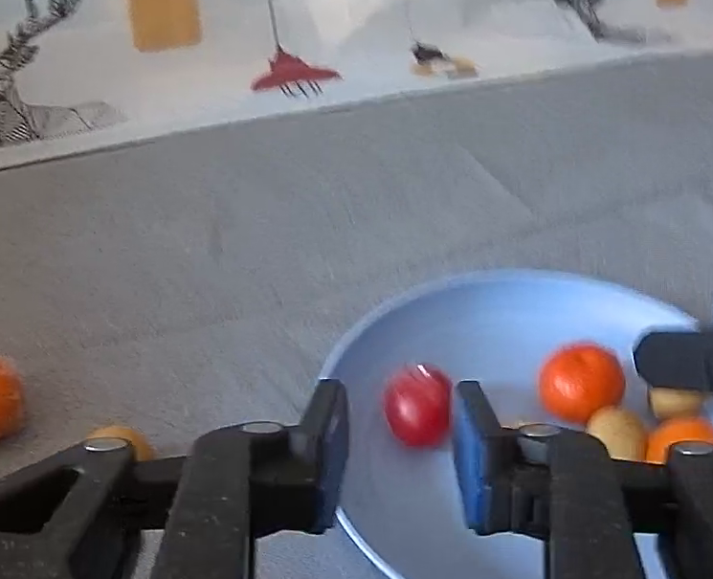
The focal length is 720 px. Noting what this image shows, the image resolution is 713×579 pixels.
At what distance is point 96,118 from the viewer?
0.529 m

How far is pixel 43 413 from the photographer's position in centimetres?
29.8

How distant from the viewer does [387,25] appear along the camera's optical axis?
2.133 ft

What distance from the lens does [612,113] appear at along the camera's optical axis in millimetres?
570

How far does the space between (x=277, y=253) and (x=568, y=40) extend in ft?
1.515

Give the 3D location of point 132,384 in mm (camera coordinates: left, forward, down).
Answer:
(103, 318, 45)

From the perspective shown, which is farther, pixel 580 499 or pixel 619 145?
pixel 619 145

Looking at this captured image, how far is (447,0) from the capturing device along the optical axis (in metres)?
0.670

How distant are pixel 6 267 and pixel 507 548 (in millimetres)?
310

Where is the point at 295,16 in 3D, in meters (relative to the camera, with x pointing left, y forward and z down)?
(0.058, 0.617, -0.246)

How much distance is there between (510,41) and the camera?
67.5cm

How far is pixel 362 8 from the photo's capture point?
637 millimetres

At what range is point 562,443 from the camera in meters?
0.103

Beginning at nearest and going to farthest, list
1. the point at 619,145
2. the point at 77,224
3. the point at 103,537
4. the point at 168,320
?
the point at 103,537 < the point at 168,320 < the point at 77,224 < the point at 619,145

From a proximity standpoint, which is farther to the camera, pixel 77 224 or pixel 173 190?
pixel 173 190

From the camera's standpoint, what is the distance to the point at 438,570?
0.240 meters

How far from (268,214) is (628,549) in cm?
38.3

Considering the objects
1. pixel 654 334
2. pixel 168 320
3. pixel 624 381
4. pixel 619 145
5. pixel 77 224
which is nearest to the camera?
pixel 654 334

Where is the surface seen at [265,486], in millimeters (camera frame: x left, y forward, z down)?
(13, 99, 28)

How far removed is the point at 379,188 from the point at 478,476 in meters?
0.364

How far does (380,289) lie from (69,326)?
165 mm

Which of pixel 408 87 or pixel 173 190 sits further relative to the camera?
pixel 408 87

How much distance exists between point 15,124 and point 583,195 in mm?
432
